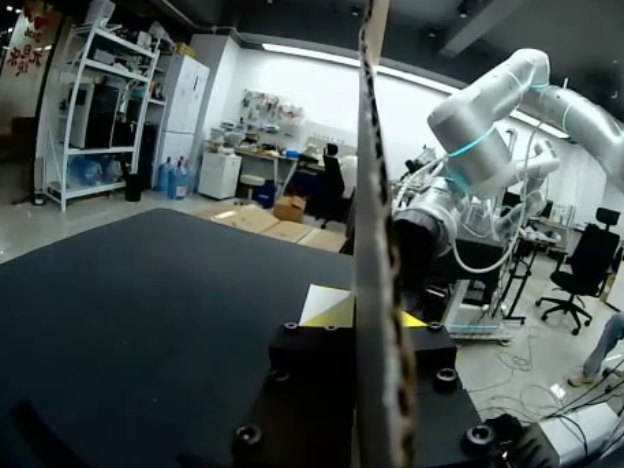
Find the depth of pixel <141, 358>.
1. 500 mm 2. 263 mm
2. 263 mm

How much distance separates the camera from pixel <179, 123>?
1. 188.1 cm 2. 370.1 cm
2. 370.1 cm

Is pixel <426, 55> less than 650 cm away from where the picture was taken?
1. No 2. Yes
2. Yes

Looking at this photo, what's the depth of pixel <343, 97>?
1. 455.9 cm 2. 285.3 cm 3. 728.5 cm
1. 455.9 cm

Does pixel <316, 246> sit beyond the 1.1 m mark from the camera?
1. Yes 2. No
1. Yes

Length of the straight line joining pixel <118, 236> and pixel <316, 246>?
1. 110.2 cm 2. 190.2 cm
1. 110.2 cm

